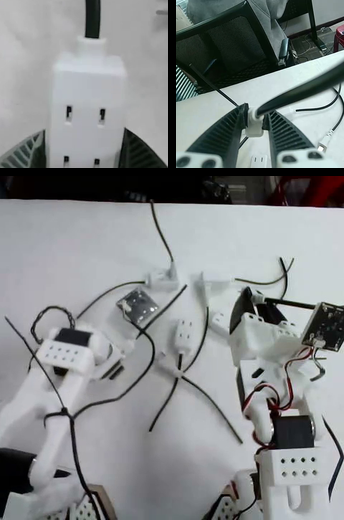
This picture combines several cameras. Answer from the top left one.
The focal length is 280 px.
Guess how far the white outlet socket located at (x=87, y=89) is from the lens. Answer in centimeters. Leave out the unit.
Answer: 10.0
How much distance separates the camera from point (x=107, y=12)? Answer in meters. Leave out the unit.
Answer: 0.128
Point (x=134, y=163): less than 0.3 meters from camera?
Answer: yep
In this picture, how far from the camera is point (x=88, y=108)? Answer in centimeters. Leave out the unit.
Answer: 10.3
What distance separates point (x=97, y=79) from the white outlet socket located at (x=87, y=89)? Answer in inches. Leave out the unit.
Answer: 0.2
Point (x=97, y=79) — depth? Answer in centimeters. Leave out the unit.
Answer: 9.9
